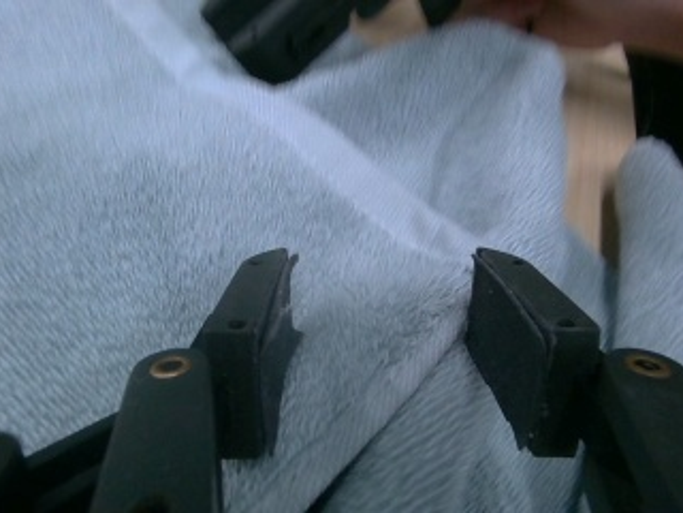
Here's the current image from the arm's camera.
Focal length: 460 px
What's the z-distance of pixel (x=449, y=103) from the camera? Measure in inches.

7.2 in

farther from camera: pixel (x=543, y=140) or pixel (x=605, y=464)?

pixel (x=543, y=140)

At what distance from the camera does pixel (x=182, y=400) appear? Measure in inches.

2.4 in

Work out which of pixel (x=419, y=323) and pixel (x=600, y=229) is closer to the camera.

pixel (x=419, y=323)

